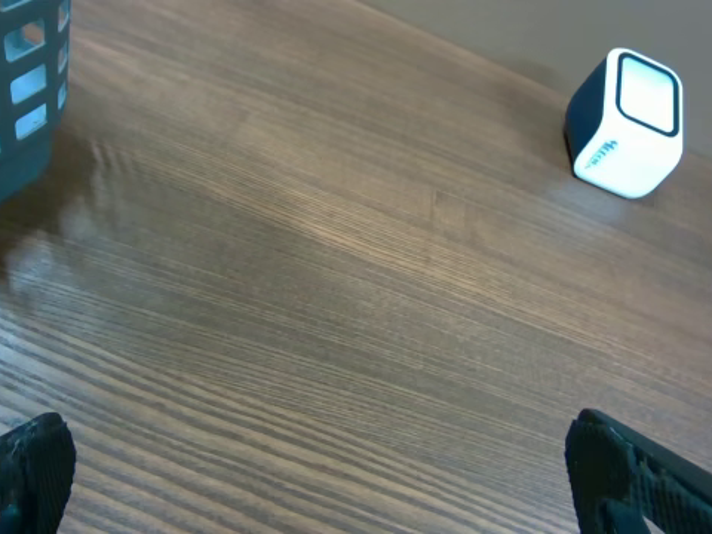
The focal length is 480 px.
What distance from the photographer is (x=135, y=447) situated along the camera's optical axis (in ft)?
0.682

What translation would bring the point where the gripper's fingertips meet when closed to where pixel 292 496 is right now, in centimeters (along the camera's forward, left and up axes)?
(12.7, 2.2, -7.3)

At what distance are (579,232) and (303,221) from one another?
0.260 meters

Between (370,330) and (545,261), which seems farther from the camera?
(545,261)

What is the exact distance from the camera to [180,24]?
15.95 inches

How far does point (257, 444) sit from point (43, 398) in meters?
0.099

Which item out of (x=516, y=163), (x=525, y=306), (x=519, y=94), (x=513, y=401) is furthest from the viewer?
(x=519, y=94)

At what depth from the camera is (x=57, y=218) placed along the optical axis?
0.257 metres

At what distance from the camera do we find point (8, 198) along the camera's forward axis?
0.829 ft

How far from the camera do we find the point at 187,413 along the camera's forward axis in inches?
8.84

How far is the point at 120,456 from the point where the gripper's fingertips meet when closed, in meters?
0.153

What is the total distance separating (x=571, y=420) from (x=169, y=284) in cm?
25.9

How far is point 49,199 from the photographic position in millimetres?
262

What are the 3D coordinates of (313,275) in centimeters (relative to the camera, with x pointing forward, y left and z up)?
(30.2, 2.7, -0.5)

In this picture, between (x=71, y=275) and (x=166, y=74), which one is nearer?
(x=71, y=275)

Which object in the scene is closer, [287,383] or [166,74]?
[287,383]

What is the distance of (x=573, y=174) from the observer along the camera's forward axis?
49.7 centimetres

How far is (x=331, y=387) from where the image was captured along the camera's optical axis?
10.28 inches

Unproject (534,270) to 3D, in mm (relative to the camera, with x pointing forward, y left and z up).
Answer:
(385, -138, -3)

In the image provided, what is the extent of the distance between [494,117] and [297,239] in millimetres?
297

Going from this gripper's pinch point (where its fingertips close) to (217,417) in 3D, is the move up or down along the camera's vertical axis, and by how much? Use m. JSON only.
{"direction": "down", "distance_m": 0.039}

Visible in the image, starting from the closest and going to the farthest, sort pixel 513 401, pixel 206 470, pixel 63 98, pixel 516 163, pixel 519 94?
pixel 206 470, pixel 63 98, pixel 513 401, pixel 516 163, pixel 519 94

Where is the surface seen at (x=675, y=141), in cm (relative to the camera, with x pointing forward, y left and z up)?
(47.2, -30.1, 11.8)

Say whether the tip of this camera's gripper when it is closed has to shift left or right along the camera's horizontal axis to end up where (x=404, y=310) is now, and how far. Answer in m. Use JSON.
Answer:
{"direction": "right", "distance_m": 0.038}

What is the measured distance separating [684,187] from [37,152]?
0.635m

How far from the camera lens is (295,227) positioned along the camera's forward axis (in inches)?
12.55

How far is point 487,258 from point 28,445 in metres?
0.335
